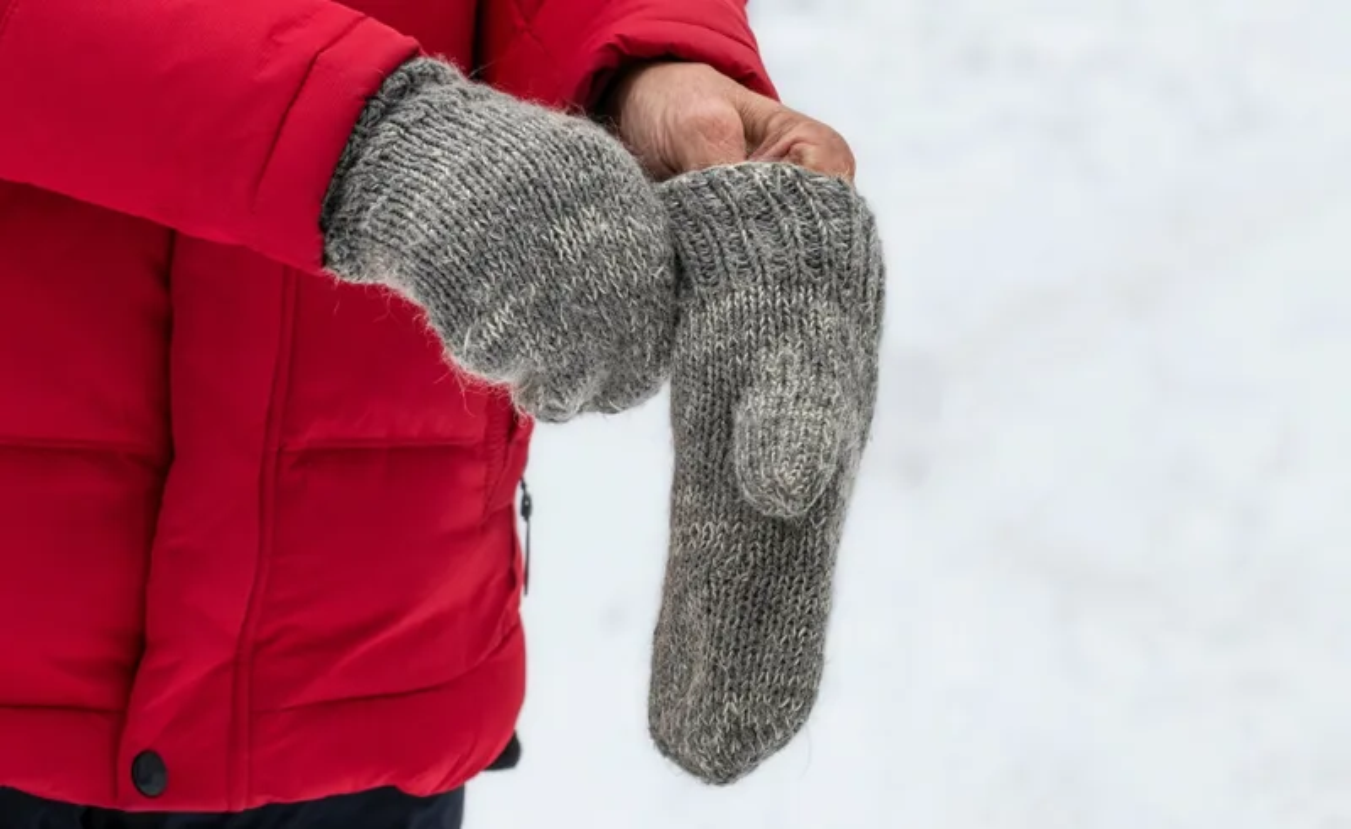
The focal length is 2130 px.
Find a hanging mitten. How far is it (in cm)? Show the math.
Pixel: (760, 453)
Opposite edges: (725, 782), (786, 164)
Span in pixels = √((786 - 725)² + (782 - 164)²) = 621 px
Actual span ≈ 26.0 cm
Distance from the camera = focal length × actual span / span in pixels = 2130 × 26.0 / 621 = 89.2 cm
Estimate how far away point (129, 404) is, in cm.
98.0
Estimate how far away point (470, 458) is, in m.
1.076
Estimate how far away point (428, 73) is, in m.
0.854
